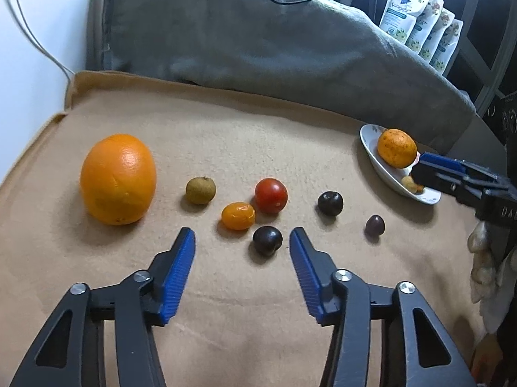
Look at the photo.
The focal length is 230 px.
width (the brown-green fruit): 26 millimeters
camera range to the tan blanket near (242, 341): 120 millimeters
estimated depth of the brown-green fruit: 185 millimeters
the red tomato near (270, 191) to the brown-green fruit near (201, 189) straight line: 59 millimeters
